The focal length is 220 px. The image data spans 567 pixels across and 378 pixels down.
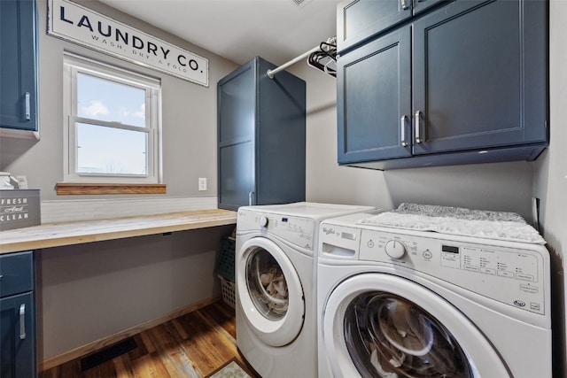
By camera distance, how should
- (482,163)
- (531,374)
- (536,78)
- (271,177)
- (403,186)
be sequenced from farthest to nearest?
1. (271,177)
2. (403,186)
3. (482,163)
4. (536,78)
5. (531,374)

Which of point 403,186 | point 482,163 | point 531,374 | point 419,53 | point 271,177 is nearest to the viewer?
point 531,374

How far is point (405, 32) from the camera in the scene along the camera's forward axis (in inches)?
42.1

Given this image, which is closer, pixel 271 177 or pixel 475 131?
pixel 475 131

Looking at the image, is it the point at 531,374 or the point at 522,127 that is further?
the point at 522,127

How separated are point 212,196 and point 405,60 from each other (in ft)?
5.98

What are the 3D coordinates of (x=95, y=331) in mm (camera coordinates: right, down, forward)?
(-1304, 988, 1533)

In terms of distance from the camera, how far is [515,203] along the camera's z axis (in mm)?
1190

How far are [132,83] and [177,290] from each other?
69.2 inches

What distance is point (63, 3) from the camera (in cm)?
141

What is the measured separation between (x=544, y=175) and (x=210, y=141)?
2187 mm

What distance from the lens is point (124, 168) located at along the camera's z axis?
175cm

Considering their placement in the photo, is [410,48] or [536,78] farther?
[410,48]

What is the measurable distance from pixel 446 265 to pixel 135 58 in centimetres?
229

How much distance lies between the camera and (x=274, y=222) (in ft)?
4.02

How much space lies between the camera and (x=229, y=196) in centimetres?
206

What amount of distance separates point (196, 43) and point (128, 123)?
93 centimetres

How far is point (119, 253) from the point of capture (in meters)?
1.63

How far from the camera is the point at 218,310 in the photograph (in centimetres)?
201

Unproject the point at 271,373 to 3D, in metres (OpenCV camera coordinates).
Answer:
(-0.07, 1.01, 1.21)

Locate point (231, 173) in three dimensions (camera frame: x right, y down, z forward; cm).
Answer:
(-48, -15, 204)

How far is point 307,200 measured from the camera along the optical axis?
2.20 m

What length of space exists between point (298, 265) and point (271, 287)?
430 millimetres
